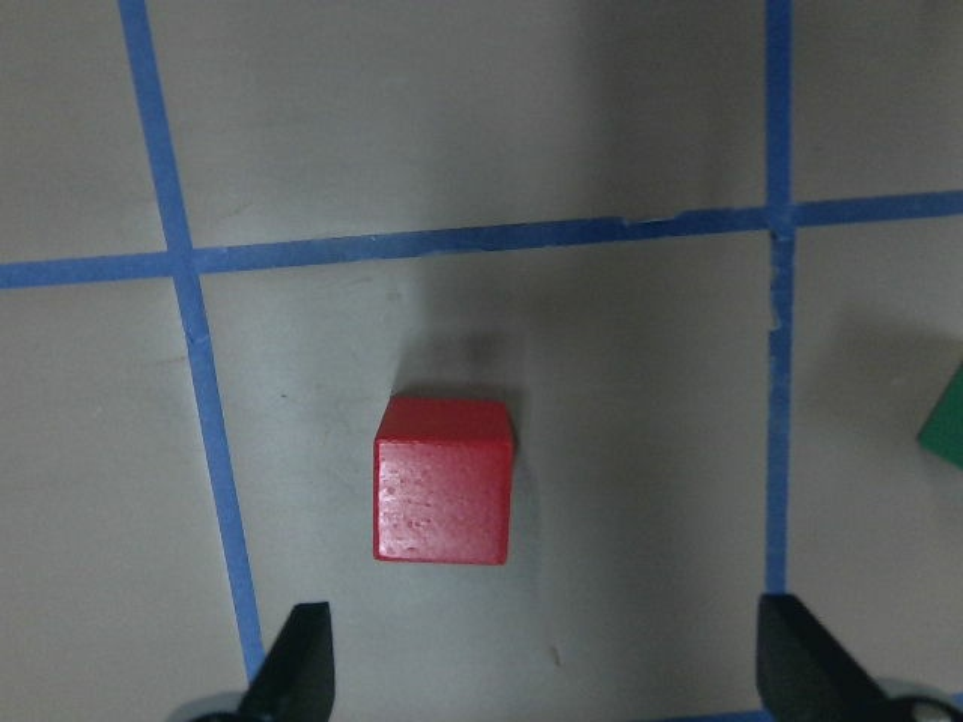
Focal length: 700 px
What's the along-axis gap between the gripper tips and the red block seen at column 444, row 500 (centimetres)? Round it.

Around 8 centimetres.

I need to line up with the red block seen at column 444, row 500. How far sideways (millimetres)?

Left 27 millimetres.

